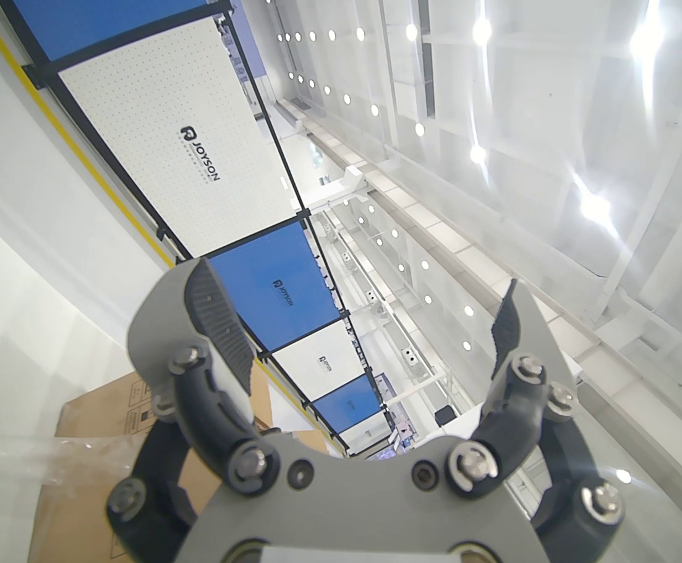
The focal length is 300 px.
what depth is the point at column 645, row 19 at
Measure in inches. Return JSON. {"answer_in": 93.6}
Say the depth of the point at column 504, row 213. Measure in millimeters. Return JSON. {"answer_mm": 5401}
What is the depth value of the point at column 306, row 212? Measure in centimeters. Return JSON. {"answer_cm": 264.3}
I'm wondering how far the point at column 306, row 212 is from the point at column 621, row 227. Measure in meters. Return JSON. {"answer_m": 4.474}
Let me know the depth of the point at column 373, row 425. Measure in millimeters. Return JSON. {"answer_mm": 5549}
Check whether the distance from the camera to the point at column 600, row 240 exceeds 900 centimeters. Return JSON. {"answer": false}
